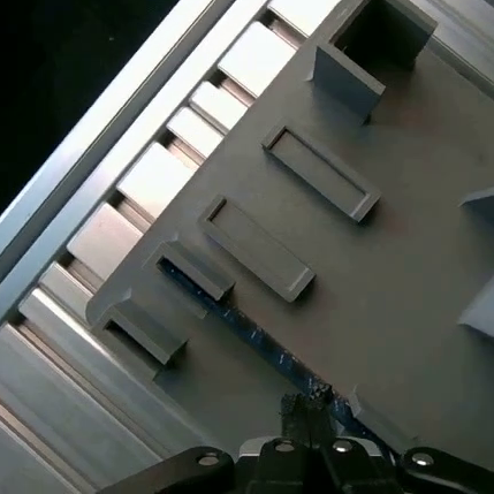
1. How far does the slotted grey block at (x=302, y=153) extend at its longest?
It's about 2 inches long.
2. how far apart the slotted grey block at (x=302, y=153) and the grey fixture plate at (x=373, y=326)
roughly 3 inches
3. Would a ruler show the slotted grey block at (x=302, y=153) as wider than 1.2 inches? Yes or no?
no
